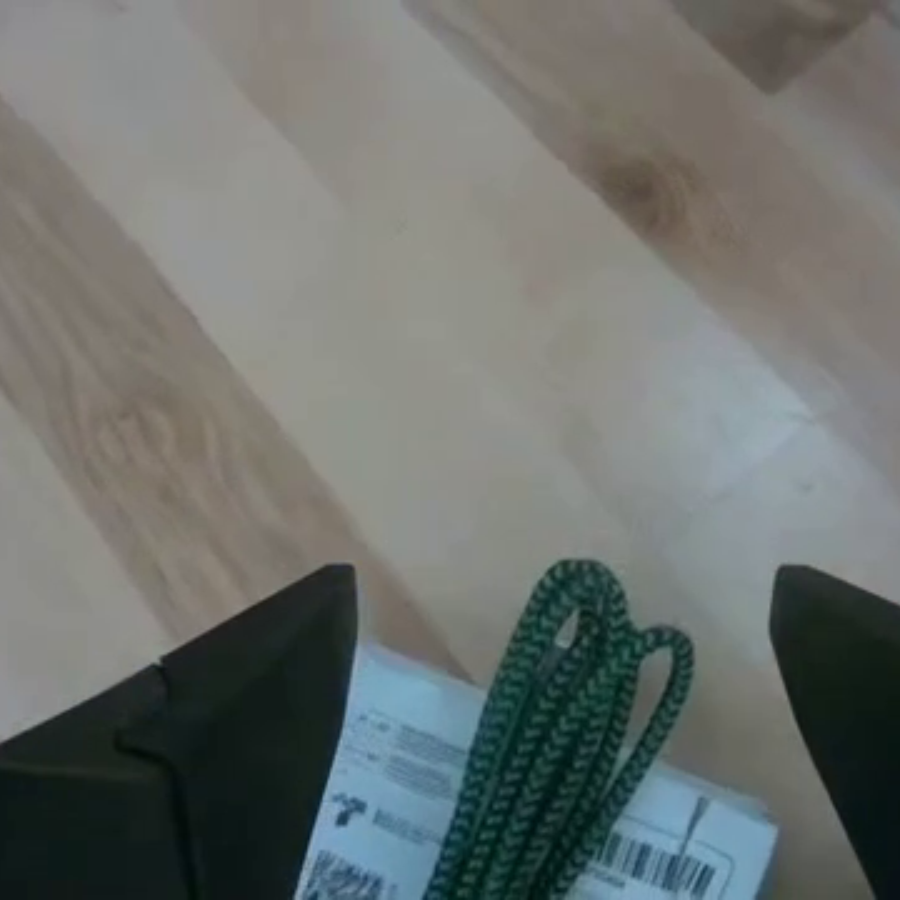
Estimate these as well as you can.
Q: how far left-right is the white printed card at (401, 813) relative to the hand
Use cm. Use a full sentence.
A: Measured left/right from the fingertips, the white printed card at (401, 813) sits 2.6 cm to the left.
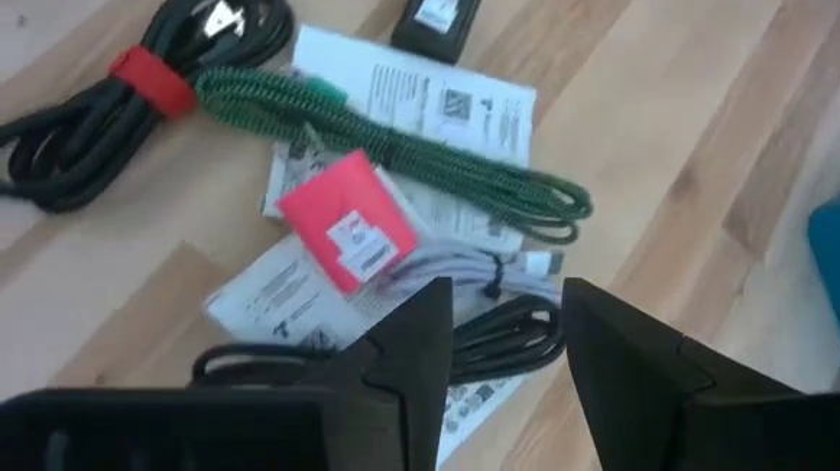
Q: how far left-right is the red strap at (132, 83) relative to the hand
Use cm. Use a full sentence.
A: Measured left/right from the fingertips, the red strap at (132, 83) sits 13.0 cm to the left.
